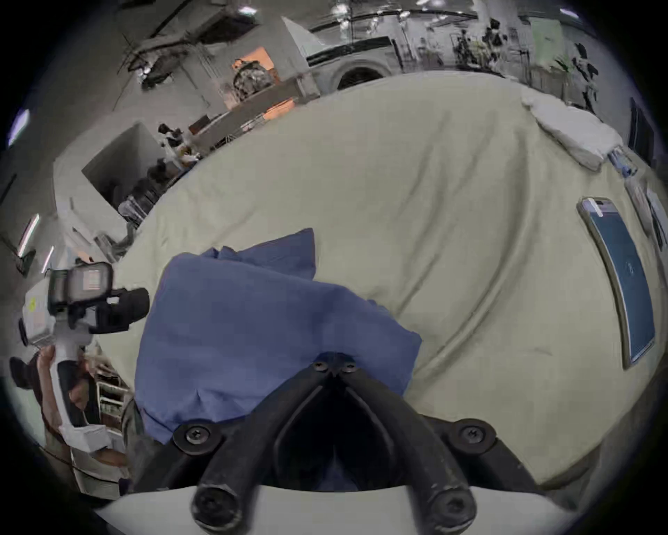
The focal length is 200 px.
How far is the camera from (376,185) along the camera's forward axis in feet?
0.57

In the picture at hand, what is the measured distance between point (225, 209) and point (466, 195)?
0.32 m

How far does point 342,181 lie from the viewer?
197 millimetres

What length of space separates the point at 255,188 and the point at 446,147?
264 millimetres

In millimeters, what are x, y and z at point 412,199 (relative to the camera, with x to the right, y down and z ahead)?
(66, -57, 151)

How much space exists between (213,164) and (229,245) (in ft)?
1.96

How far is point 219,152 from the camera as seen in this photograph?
0.71 m

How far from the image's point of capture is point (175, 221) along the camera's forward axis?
38.8 centimetres

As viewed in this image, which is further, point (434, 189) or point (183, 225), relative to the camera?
point (183, 225)

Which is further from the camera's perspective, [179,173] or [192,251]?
[179,173]

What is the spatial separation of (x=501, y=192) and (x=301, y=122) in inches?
19.15

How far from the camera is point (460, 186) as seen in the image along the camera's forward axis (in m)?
0.14

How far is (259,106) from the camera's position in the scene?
2.757 ft

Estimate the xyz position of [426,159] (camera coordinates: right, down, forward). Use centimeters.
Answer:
(9.6, -11.2, 17.0)

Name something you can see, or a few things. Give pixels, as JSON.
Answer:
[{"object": "shirt", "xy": [252, 325]}]

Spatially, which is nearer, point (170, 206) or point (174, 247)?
point (174, 247)

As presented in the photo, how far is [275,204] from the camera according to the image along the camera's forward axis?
0.728ft

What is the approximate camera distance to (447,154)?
16.3 cm
